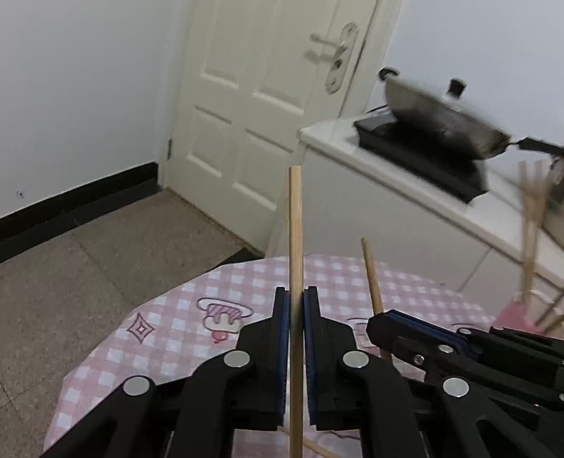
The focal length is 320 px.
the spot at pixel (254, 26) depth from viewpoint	105 centimeters
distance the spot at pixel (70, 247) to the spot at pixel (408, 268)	127 centimeters
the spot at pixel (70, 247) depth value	115 centimeters
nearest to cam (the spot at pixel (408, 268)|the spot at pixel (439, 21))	the spot at pixel (408, 268)
